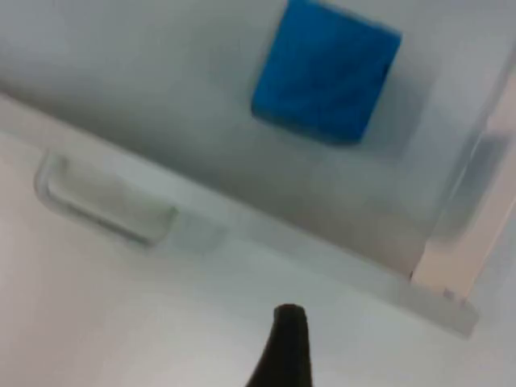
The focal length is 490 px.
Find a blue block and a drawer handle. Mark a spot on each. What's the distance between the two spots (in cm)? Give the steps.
Blue block: pixel (328, 64), depth: about 22.1 cm
Drawer handle: pixel (72, 189), depth: about 25.4 cm
Offset in the image plane: about 13.8 cm
Depth offset = 25.4 - 22.1 = 3.3 cm
Total distance = sqrt(offset in the image plane^2 + depth offset^2) = sqrt(13.8^2 + 3.3^2) = 14.2 cm
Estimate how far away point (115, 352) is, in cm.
24.8
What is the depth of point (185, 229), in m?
0.256
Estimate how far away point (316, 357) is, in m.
0.254
